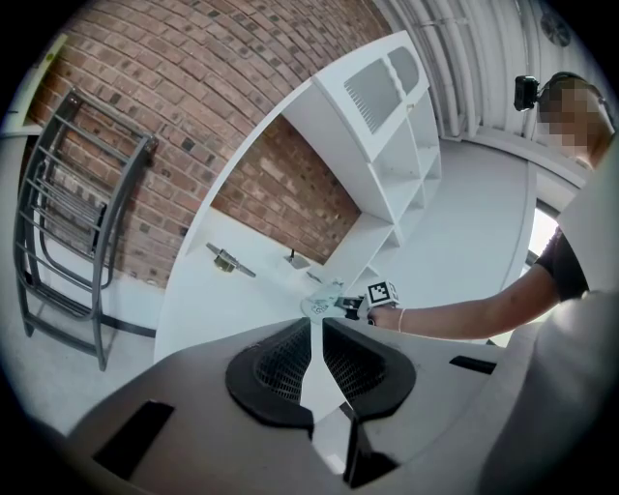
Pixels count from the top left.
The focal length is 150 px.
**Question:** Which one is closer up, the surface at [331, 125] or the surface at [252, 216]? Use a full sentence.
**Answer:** Checking the surface at [331, 125] against the surface at [252, 216], the one with less depth is the surface at [331, 125].

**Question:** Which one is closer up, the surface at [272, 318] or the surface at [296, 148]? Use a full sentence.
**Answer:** Checking the surface at [272, 318] against the surface at [296, 148], the one with less depth is the surface at [272, 318].

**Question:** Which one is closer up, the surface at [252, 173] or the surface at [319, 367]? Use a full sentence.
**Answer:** Checking the surface at [252, 173] against the surface at [319, 367], the one with less depth is the surface at [319, 367].

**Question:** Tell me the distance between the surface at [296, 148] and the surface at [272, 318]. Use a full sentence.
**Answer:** The Euclidean distance from the surface at [296, 148] to the surface at [272, 318] measures 65.2 cm.

